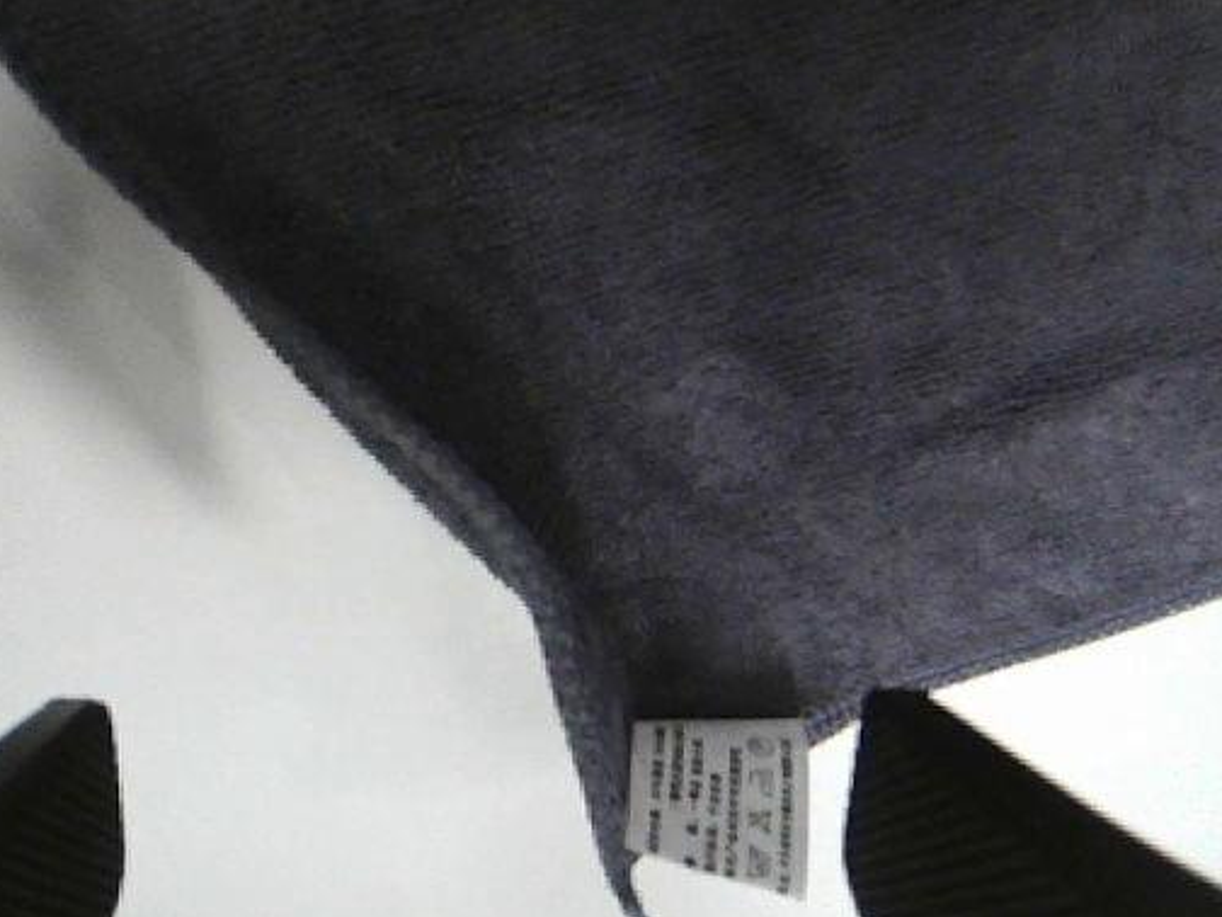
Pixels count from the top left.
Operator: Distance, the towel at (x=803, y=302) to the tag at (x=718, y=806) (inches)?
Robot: 2.9 in
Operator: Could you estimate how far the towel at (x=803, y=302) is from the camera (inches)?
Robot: 6.0 in
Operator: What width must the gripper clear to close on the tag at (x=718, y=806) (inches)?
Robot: 1.0 in
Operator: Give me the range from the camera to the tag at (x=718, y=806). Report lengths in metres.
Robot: 0.174 m
